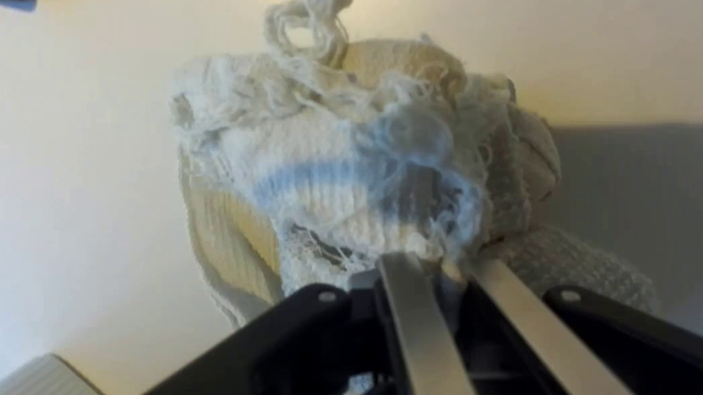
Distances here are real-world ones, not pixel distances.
The straight-line distance between point (593,125) and point (172,187) is 22.4 cm.
The z-distance from the camera to point (172,187) is 28.7 cm.
The camera depth at point (140,152) is 28.4 cm.
The Euclidean distance from point (432,217) to point (627,60) measures 14.6 cm.
Of the two, point (627,60) and point (432,217), the one nearest the camera is point (432,217).
The photo places point (459,21) at a depth of 22.6 cm.
Point (554,211) sits 24.4 cm from the camera.
The photo places point (593,125) at a depth of 22.7 cm.
